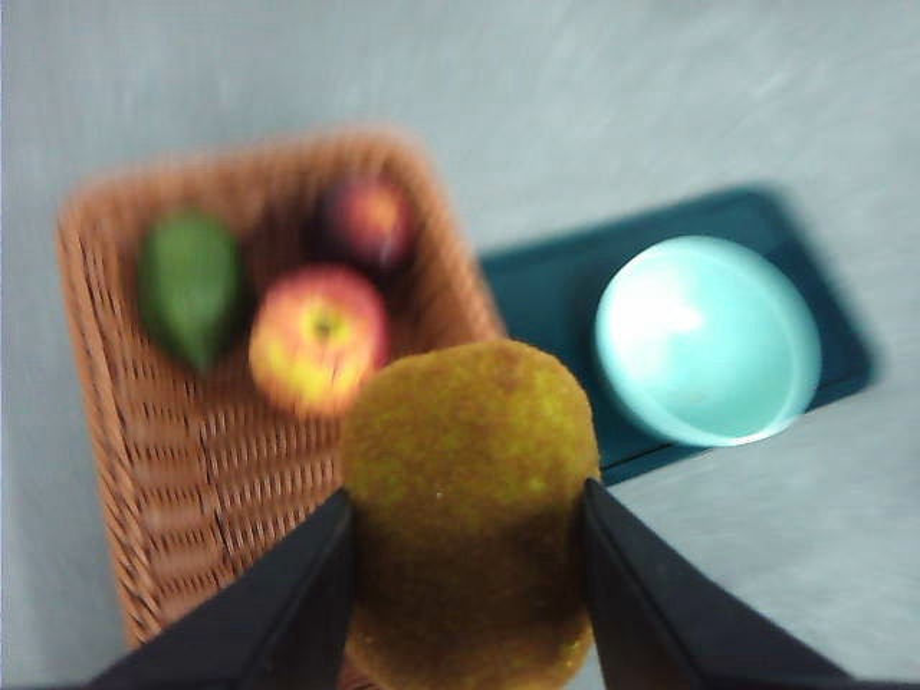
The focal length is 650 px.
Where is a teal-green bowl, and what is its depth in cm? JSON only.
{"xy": [707, 341], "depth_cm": 41.9}
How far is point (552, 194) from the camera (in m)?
0.46
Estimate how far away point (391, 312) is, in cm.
38.9
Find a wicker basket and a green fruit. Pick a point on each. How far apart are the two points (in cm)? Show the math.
Wicker basket: pixel (209, 473), depth ≈ 34.1 cm
Green fruit: pixel (190, 262), depth ≈ 32.7 cm
Difference across the image ≈ 10.8 cm
Depth difference = 34.1 - 32.7 = 1.4 cm
Total distance = sqrt(difference across the image^2 + depth difference^2) = sqrt(10.8^2 + 1.4^2) = 10.9 cm
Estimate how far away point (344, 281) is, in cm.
32.7
